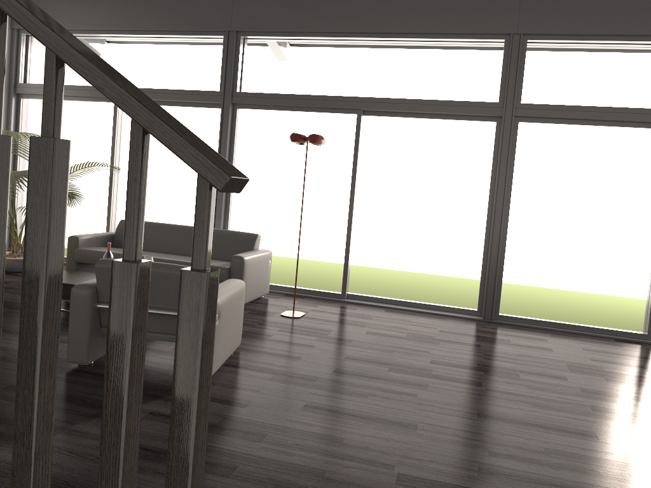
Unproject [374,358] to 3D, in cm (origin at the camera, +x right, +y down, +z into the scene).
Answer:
(38, 105, 437)

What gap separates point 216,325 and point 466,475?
170cm

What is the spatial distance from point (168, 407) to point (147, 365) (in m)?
0.74

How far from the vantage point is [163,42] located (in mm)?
9128

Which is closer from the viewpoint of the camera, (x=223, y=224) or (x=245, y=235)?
(x=245, y=235)

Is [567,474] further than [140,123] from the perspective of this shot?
Yes

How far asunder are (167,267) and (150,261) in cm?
275

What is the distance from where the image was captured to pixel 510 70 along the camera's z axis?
19.5 feet

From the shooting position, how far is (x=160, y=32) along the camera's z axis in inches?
277

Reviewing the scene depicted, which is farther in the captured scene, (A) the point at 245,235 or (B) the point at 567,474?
(A) the point at 245,235

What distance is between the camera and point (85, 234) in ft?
20.7

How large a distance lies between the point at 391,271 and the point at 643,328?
423cm

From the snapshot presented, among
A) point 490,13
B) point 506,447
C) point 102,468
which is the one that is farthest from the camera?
point 490,13

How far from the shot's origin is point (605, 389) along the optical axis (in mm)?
4066

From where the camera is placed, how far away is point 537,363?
4.60 metres

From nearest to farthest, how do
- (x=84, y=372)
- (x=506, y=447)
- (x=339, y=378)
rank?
1. (x=506, y=447)
2. (x=84, y=372)
3. (x=339, y=378)

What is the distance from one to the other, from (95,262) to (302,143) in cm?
255

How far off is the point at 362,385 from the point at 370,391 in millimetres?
106

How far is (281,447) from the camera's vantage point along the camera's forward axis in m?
2.73

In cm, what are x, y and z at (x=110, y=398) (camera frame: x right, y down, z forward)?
(-32, 26, 85)

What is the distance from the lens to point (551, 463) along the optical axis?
281cm

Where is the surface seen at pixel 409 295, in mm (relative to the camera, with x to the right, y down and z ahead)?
(1081, 952, 7285)

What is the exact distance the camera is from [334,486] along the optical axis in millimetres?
2417
